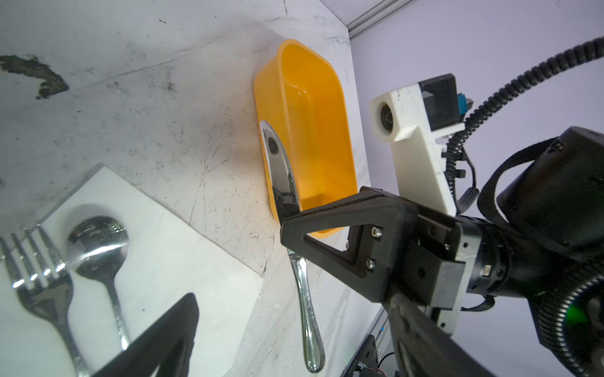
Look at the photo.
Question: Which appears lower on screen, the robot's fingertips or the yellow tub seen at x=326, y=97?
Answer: The robot's fingertips are lower in the 2D image.

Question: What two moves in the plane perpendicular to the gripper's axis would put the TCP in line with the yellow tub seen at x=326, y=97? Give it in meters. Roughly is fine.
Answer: To line the gripper up with the yellow tub seen at x=326, y=97 in its own frame, it should move 0.06 meters to the right and 0.05 meters up.

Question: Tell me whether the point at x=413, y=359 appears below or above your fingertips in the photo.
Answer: The point at x=413, y=359 appears below the fingertips in the photo.

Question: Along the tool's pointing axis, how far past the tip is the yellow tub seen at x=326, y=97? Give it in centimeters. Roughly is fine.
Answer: Around 34 centimeters forward.

